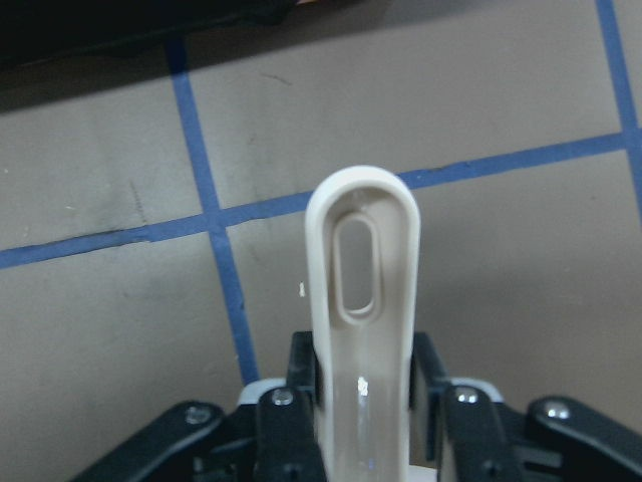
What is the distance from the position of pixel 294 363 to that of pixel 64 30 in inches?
7.77

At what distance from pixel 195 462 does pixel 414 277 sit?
7.8 cm

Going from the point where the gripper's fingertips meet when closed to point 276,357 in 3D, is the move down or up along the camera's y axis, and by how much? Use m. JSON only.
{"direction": "down", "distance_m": 0.027}

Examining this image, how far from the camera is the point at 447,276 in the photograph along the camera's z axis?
0.856 ft

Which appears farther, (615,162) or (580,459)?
(615,162)

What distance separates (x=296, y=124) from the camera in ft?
0.85

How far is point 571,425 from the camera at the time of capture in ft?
0.32

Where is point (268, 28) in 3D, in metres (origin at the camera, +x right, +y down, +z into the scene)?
(-0.034, -0.117, 0.259)

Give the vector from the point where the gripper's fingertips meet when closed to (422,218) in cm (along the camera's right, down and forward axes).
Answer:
(4.1, -5.0, 10.1)

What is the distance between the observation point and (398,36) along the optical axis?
0.852ft

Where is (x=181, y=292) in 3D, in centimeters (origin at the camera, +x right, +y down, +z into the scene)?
(-8.2, 3.0, 26.0)

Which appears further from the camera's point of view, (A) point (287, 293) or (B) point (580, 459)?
(A) point (287, 293)

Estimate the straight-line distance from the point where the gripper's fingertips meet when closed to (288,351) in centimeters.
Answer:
11.0

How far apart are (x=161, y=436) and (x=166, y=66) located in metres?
0.22

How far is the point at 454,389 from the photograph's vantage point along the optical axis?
4.46 inches

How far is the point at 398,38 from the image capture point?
0.26 m

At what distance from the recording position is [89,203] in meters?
0.26

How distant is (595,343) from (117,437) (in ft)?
0.89

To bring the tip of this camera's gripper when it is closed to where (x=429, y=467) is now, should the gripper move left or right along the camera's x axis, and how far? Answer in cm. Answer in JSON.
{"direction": "right", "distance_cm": 3.9}

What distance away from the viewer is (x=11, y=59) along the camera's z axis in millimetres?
239

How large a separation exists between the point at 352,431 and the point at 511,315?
0.13 meters

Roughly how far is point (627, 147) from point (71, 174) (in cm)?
30.9

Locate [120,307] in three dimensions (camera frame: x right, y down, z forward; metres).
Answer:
(-0.116, 0.038, 0.260)

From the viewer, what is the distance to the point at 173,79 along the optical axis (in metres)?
0.26

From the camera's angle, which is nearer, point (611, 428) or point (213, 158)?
point (611, 428)
